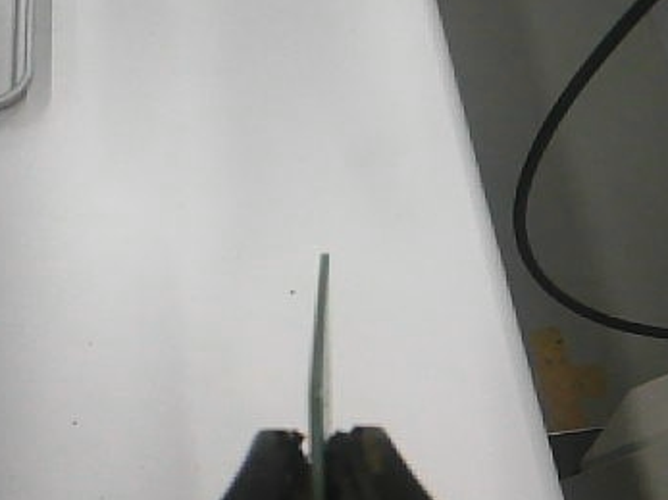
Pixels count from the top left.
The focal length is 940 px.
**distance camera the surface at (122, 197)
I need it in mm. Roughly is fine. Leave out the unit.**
382

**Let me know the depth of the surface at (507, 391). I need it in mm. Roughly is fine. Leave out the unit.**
344

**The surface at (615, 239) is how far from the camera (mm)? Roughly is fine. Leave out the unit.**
1265

